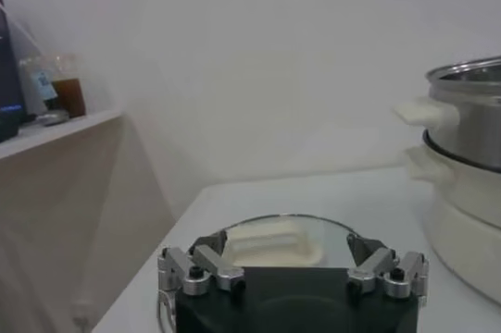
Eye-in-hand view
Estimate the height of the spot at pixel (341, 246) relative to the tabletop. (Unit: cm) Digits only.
0.0
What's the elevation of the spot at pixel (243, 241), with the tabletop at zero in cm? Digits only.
6.2
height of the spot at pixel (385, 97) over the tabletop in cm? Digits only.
14.5
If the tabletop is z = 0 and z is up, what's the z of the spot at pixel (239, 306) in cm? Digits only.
19.3
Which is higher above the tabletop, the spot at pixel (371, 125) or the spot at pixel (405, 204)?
spot at pixel (371, 125)
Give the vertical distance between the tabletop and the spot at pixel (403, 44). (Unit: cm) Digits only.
24.0
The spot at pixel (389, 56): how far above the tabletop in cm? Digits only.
22.4
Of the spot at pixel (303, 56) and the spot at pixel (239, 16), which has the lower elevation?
spot at pixel (303, 56)
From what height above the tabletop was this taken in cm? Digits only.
27.7
